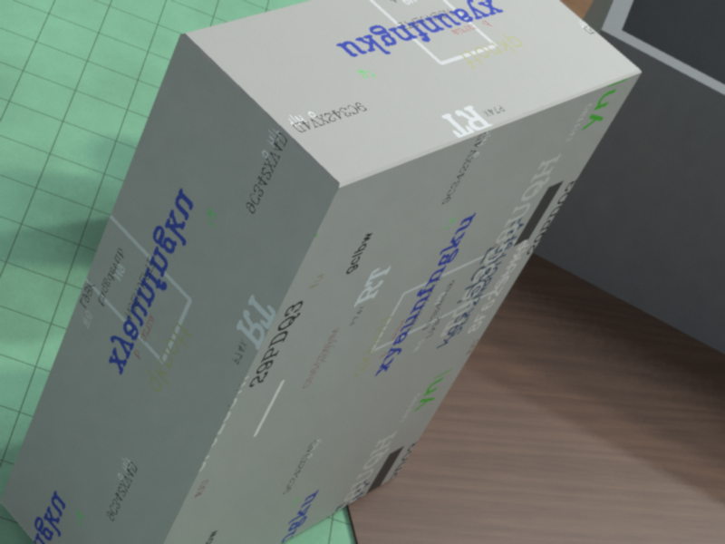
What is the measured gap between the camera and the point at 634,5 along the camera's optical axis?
0.942 metres

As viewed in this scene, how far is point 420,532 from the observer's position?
661 millimetres

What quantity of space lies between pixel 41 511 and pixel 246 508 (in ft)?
0.229

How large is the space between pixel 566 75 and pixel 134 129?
0.971ft

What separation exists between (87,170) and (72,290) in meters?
0.076

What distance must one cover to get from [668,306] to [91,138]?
27.8 cm

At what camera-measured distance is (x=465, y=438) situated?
2.323 feet

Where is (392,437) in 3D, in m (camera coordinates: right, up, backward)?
(0.011, -0.061, -0.636)

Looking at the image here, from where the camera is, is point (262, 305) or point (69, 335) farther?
point (69, 335)

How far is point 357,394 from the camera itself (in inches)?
22.56

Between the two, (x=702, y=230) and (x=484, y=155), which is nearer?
(x=484, y=155)

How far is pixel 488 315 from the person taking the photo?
0.614 metres

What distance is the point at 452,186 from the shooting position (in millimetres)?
502

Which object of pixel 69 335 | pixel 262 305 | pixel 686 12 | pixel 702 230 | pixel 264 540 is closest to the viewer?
pixel 262 305

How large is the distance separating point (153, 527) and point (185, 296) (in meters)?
0.085

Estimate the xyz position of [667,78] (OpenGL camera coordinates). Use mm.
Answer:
(132, 84, -747)

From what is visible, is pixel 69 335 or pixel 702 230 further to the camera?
pixel 702 230

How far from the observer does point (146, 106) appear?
78.9cm

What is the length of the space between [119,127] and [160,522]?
27.7cm

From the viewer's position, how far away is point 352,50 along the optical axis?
1.618 ft

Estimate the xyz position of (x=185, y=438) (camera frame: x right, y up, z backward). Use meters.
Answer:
(-0.053, -0.050, -0.518)

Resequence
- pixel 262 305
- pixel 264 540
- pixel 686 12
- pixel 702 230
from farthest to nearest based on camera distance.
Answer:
pixel 686 12
pixel 702 230
pixel 264 540
pixel 262 305

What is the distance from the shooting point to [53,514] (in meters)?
0.576
